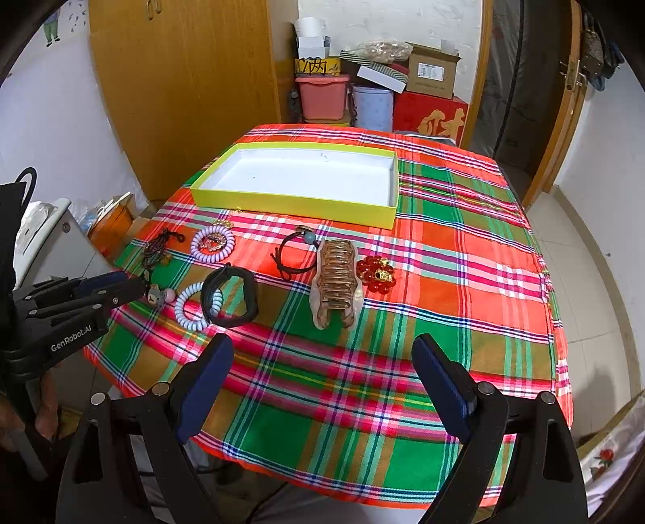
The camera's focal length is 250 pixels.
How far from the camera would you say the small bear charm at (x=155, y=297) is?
0.215 meters
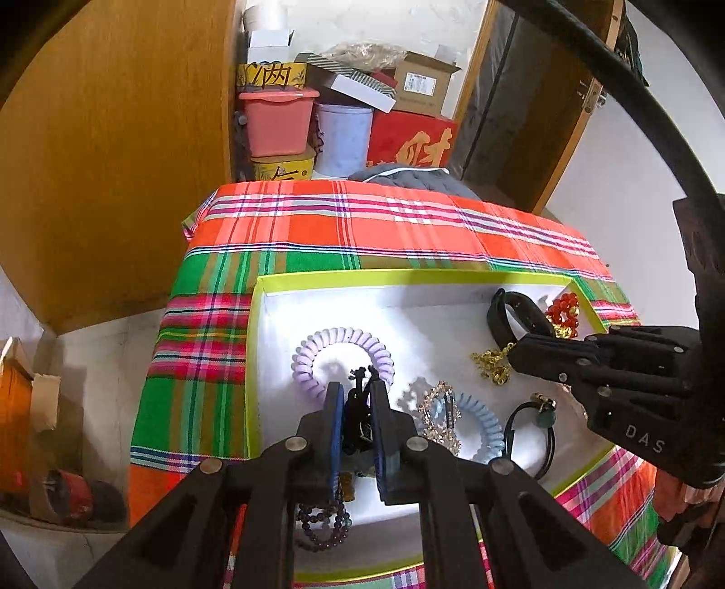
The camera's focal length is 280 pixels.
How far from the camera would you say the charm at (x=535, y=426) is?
0.149 meters
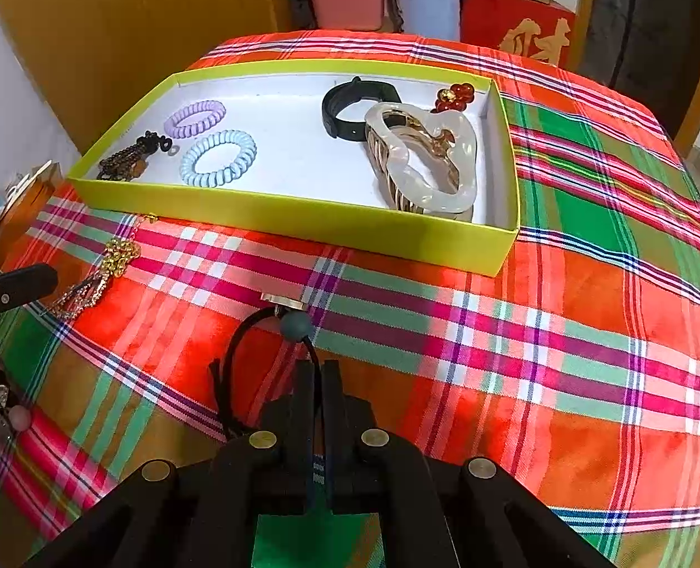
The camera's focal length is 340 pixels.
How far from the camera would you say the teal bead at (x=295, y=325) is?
0.135 meters
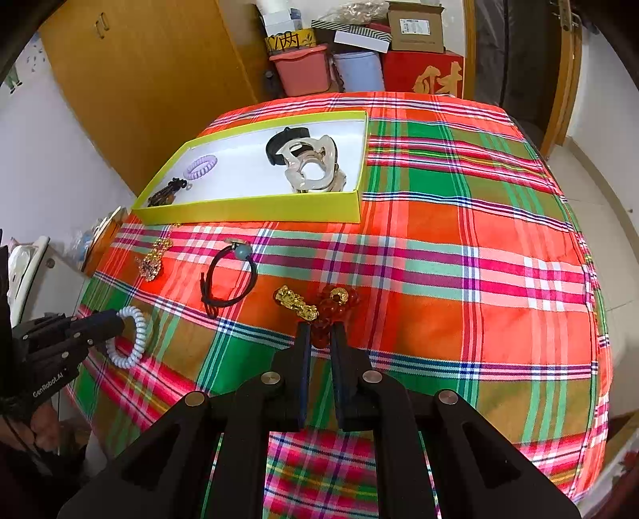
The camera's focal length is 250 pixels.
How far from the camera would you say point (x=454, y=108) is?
0.279 meters
